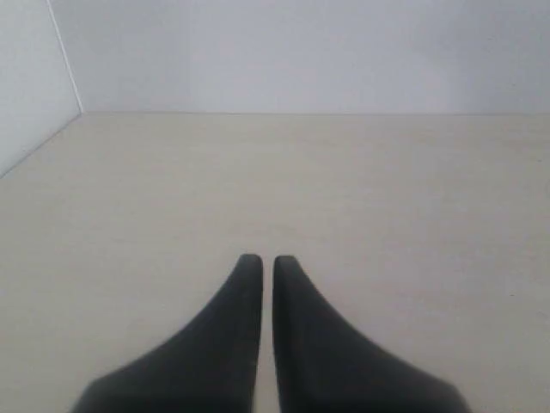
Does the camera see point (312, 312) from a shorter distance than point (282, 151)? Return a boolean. True
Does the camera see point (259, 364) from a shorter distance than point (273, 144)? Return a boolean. True
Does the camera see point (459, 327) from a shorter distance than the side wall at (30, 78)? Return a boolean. True
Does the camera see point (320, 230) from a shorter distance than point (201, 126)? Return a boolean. True
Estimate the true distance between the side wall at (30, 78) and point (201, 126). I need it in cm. About 24.7 cm apart.
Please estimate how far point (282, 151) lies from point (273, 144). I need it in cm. It's about 2.4 cm.
